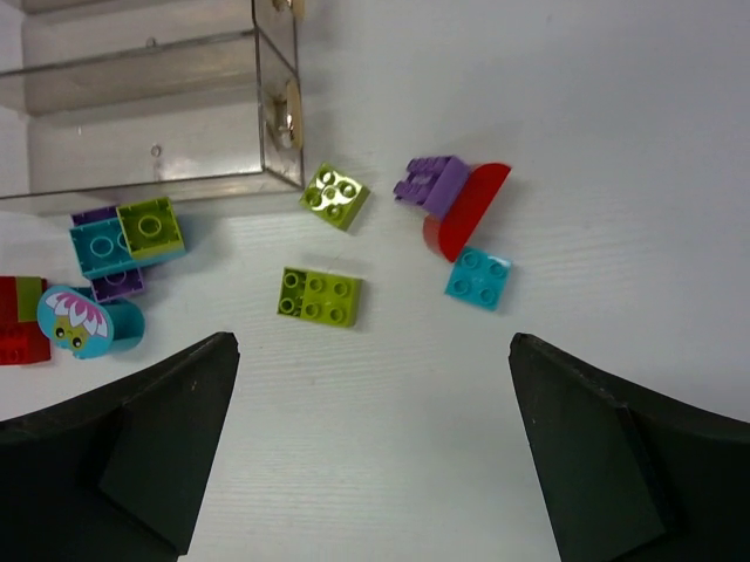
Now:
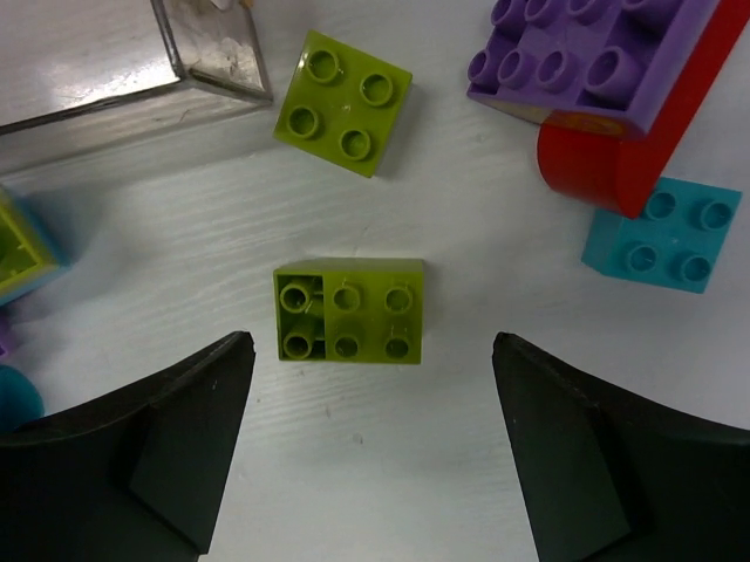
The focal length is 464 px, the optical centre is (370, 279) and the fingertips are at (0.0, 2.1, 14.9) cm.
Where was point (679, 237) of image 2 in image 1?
[480, 278]
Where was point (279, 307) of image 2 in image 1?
[282, 284]
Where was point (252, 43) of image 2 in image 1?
[300, 164]
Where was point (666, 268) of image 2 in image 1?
[473, 294]
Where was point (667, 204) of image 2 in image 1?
[473, 260]
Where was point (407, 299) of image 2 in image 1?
[344, 289]
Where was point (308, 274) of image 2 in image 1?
[300, 270]
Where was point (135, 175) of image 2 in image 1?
[231, 214]
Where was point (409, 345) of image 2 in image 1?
[341, 314]
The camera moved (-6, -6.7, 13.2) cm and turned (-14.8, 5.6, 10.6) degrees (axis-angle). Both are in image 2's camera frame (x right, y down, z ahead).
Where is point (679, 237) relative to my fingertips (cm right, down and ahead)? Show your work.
Same point in image 1: (480, 278)
Lens distortion: small
Corrected for the turn = (480, 278) rotated by (14.8, -5.6, -10.6) degrees = (423, 140)
Shift in x = 423 − 679 = -256 px
Pixels from centre = 423 − 370 = 53 px
Depth = (focal length × move right − pixels from centre × move ahead) ÷ shift = (464 × (-6) − 53 × 13.2) ÷ (-256) = (-2784 − 699.6) ÷ (-256) = -3483.6 ÷ (-256) = 13.6 cm
Right of the camera ≈ 9.2 cm
Down from the camera ≈ -1.3 cm
From the fingertips = (right, down, depth) − fingertips = (9.2, -1.3, 13.6) − (0.0, 2.1, 14.9) = (9.2, -3.4, -1.3) cm
If I closed now, would that point be between the fingertips? no
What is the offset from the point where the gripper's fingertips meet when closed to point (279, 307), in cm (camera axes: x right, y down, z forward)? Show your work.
Same point in image 1: (282, 284)
Lens distortion: small
Corrected for the turn = (282, 284) rotated by (14.8, -5.6, -10.6) degrees = (222, 183)
Shift in y = 183 − 307 = -124 px
Pixels from centre = 183 − 279 = -96 px
Depth = (focal length × move down − pixels from centre × move ahead) ÷ shift = (464 × (-6.7) − (-96) × 13.2) ÷ (-124) = (-3108.8 − (-1267.2)) ÷ (-124) = -1841.6 ÷ (-124) = 14.9 cm
Right of the camera = (x − centre x) × depth ÷ focal length = (279 − 370) × 14.9 ÷ 464 = -2.9 cm
Down from the camera = (y − centre y) × depth ÷ focal length = (307 − 279) × 14.9 ÷ 464 = 0.9 cm
From the fingertips = (right, down, depth) − fingertips = (-2.9, 0.9, 14.9) − (0.0, 2.1, 14.9) = (-2.9, -1.2, 0.0) cm
If I closed now, would that point be between the fingertips? maybe
